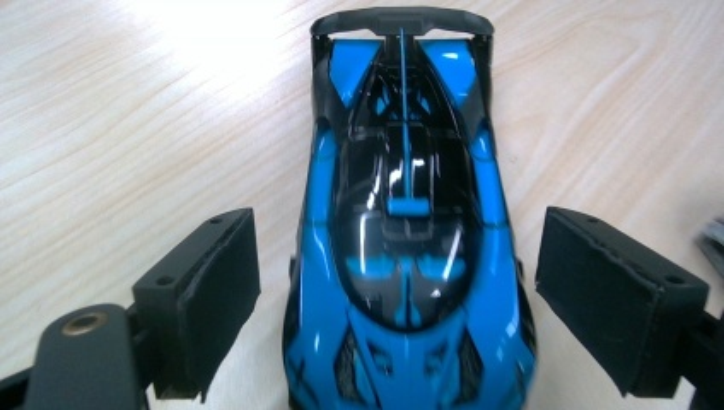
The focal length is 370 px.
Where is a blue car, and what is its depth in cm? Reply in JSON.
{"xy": [410, 333], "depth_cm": 9.2}
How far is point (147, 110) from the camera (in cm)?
16.5
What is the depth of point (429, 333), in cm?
9.2
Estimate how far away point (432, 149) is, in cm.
11.3
